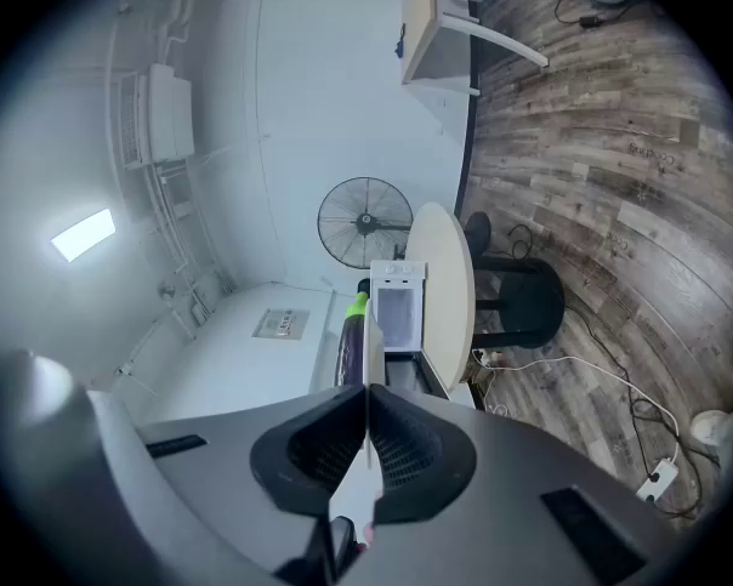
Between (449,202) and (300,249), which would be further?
(300,249)

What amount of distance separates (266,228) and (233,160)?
0.879 meters

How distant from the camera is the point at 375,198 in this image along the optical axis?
4.609ft

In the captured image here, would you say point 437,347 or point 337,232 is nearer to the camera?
point 437,347

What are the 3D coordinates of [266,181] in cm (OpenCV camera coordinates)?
(-108.8, -121.5, 168.1)

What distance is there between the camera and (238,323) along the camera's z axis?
6.130 feet

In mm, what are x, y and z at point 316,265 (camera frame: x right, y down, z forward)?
(-636, -354, 2260)

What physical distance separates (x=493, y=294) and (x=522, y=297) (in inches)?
13.80

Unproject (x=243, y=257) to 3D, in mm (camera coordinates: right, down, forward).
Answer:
(-1674, -484, 2212)

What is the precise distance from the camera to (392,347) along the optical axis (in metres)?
0.859

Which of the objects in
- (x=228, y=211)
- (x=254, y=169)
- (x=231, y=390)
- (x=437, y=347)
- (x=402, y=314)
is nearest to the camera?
(x=437, y=347)

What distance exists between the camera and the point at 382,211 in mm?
1462

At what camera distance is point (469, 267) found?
0.478 metres

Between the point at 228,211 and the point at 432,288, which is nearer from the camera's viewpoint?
the point at 432,288

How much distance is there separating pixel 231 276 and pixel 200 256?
1.816 feet

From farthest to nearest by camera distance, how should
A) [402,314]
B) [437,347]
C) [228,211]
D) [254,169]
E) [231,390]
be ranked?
[228,211] > [254,169] > [231,390] > [402,314] > [437,347]

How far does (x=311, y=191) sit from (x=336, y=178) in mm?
300

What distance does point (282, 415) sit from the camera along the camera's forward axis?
0.067 metres

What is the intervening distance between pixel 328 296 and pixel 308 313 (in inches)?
13.99

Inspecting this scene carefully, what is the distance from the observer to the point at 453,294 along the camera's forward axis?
560mm

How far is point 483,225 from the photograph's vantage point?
142.5cm

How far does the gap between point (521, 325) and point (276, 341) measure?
2063 millimetres

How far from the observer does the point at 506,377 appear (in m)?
1.086
